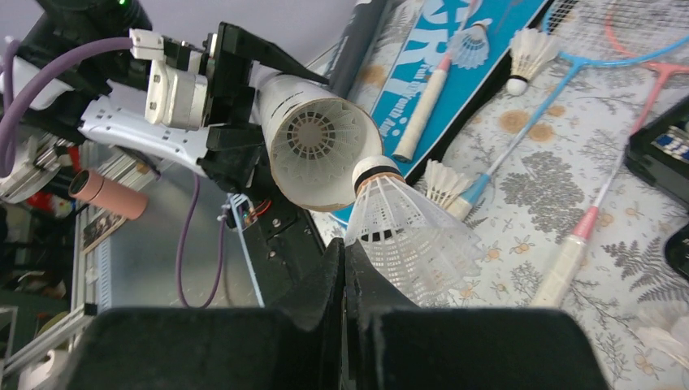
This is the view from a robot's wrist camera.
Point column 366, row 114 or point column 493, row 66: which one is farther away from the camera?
point column 493, row 66
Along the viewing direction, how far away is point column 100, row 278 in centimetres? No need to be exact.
around 77 cm
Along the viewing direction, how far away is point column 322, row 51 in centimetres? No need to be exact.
around 81 cm
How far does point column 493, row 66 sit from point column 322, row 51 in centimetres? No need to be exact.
around 41 cm
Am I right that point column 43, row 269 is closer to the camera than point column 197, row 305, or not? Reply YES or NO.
NO
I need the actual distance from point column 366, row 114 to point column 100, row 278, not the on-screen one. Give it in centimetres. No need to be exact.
around 84 cm
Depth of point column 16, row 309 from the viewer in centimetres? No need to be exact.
around 192 cm
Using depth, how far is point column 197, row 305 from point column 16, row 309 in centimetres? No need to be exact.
around 208 cm
